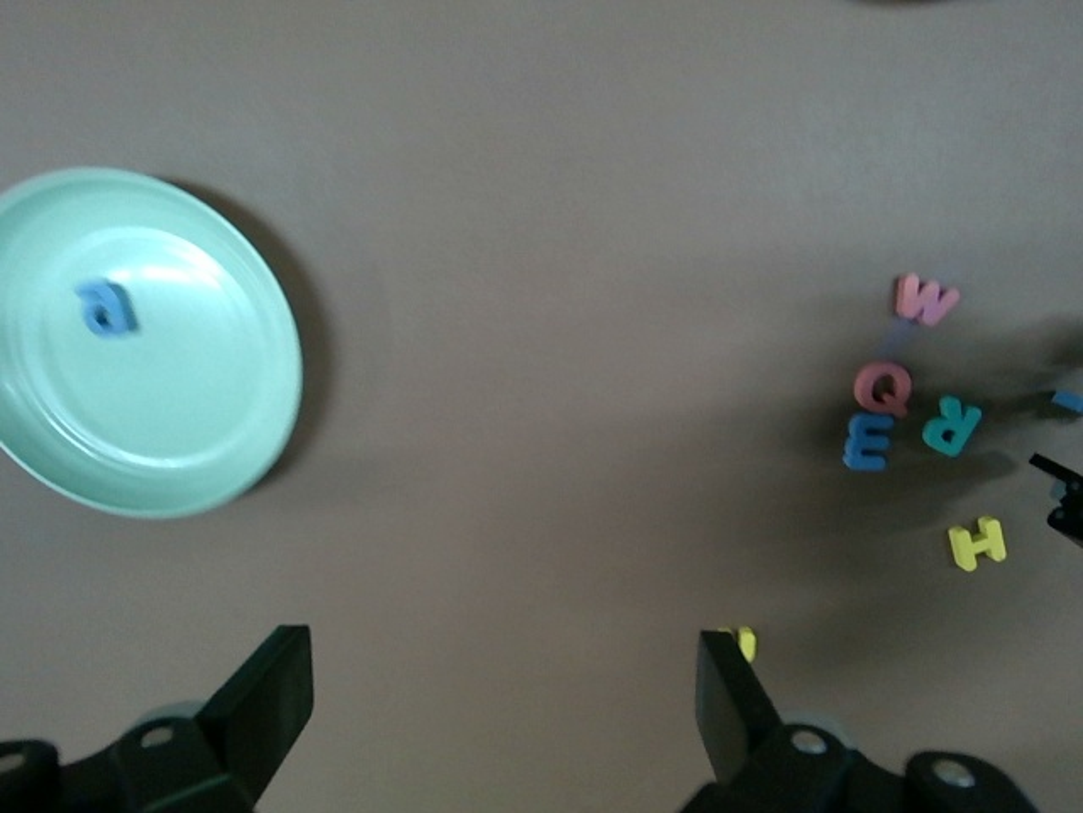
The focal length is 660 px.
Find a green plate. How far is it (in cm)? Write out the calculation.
Pixel: (153, 348)
Edge pixels: (150, 178), (150, 515)
Apparent size = 515 − 178 = 337 px
Real size ≈ 19.7 cm
Depth = focal length × real size / apparent size = 660 × 19.7 / 337 = 38.6 cm
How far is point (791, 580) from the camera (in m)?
0.448
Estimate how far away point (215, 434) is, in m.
0.402
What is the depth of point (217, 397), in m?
0.398
